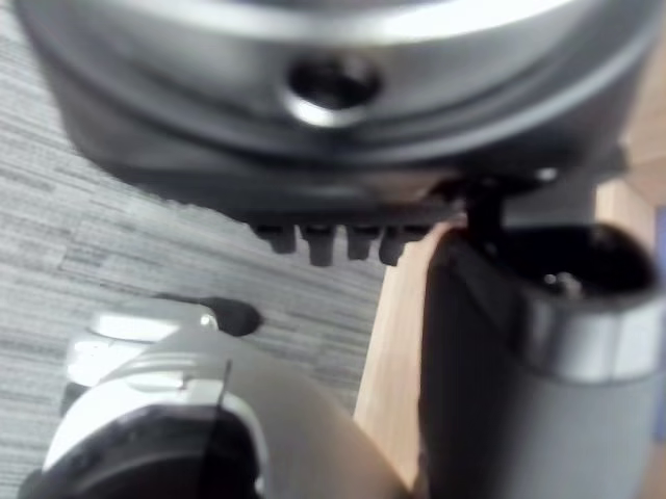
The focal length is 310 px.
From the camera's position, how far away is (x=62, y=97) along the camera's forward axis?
0.180 feet

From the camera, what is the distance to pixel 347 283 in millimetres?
689

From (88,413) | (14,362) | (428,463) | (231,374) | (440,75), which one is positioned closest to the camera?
(440,75)

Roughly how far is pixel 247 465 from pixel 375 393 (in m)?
0.67

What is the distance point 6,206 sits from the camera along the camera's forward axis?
1.410ft

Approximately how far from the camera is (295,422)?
0.324ft

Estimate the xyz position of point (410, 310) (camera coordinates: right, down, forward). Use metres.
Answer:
(0.143, 0.093, 0.694)

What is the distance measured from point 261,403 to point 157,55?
9.2 centimetres

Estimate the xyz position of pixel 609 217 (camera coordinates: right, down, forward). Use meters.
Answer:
(0.310, -0.061, 0.365)

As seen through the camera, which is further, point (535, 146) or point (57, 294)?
point (57, 294)

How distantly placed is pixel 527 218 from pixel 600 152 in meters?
0.03

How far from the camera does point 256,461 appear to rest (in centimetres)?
8.0

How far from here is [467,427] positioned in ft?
0.15

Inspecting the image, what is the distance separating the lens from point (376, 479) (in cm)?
9.0

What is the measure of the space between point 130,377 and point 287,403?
0.05 m

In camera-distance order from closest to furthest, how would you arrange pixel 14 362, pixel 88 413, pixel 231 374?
pixel 88 413 → pixel 231 374 → pixel 14 362

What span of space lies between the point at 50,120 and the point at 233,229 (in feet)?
0.98

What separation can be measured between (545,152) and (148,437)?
103 millimetres

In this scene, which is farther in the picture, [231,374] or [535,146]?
[231,374]

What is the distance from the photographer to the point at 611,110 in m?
0.05

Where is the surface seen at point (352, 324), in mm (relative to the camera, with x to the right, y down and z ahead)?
(12, 127, 699)

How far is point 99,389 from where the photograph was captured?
9.4cm

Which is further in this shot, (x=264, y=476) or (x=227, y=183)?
(x=264, y=476)
